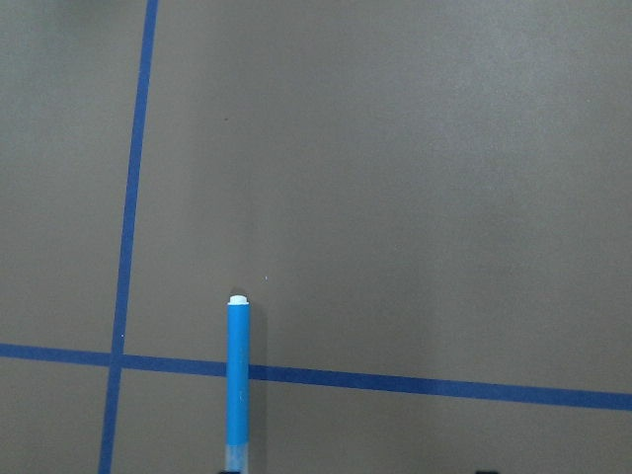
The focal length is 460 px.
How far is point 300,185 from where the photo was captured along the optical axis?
33.0cm

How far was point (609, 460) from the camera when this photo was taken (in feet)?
0.884

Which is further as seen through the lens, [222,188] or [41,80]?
[41,80]

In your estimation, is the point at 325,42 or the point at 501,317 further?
the point at 325,42

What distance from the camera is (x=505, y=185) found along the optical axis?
0.304 m

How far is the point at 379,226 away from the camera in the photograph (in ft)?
1.034

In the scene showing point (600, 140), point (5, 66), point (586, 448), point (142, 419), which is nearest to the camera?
point (586, 448)

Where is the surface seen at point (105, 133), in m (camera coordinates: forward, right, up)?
(0.368, -0.171, 0.082)

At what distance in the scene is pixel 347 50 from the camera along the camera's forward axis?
33.9 centimetres

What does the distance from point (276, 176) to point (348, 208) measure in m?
0.059

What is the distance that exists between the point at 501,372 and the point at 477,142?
15.2 cm

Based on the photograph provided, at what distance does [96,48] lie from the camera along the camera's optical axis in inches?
15.05

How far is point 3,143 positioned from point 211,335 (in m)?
0.250

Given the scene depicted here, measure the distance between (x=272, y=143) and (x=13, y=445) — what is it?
301mm

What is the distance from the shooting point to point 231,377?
0.306m

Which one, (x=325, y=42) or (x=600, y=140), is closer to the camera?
(x=600, y=140)

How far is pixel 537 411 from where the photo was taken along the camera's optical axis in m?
0.281

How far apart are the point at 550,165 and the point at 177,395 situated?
0.301 metres

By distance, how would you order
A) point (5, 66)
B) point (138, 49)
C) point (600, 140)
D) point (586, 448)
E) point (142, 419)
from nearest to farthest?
point (586, 448) → point (600, 140) → point (142, 419) → point (138, 49) → point (5, 66)

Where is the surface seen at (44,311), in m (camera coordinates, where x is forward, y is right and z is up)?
(0.354, -0.212, -0.059)

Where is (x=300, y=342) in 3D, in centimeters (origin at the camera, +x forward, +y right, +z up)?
(31.4, -1.1, -7.4)

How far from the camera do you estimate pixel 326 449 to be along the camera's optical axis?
30.1 centimetres

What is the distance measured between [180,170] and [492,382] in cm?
26.7
